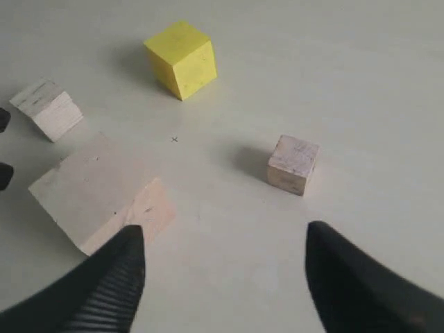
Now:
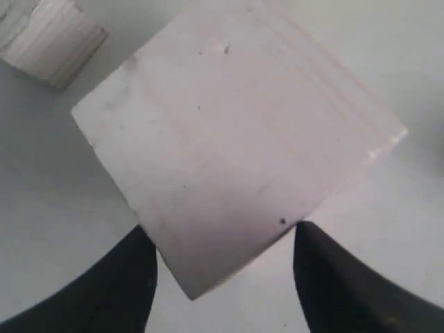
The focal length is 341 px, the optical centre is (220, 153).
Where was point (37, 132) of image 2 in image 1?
[35, 163]
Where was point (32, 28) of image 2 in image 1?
[50, 108]
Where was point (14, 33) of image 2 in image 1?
[41, 109]
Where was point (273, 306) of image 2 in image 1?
[158, 232]
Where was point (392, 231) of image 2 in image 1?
[211, 194]
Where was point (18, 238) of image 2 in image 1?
[14, 218]
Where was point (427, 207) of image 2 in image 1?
[225, 184]
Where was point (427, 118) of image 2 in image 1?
[227, 151]
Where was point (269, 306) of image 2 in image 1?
[156, 232]
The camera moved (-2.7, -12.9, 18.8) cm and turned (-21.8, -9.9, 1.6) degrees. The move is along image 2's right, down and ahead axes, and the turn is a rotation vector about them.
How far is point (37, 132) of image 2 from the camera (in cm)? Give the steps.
Match in image 1: (35, 163)
Lens distortion: small
Without the rotation = (35, 163) rotated by (21.8, 9.9, -1.6) degrees = (96, 37)
Shift in y = 37 - 132 = -95 px
Pixels from centre = 37 - 153 = -116 px
Depth = (focal length * move down - pixels from centre * move ahead) / shift = (341 * (-12.9) - (-116) * 18.8) / (-95) = (-4398.9 - (-2180.8)) / (-95) = -2218.1 / (-95) = 23.3 cm
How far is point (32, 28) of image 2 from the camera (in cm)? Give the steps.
Match in image 1: (50, 108)
Lens distortion: small
Without the rotation = (50, 108) rotated by (21.8, 9.9, -1.6) degrees = (100, -25)
Shift in x = 100 - 32 = 68 px
Pixels from centre = 100 - 220 = -120 px
Depth = (focal length * move right - pixels from centre * move ahead) / shift = (341 * (-2.7) - (-120) * 18.8) / 68 = (-920.7 - (-2256)) / 68 = 1335.3 / 68 = 19.6 cm
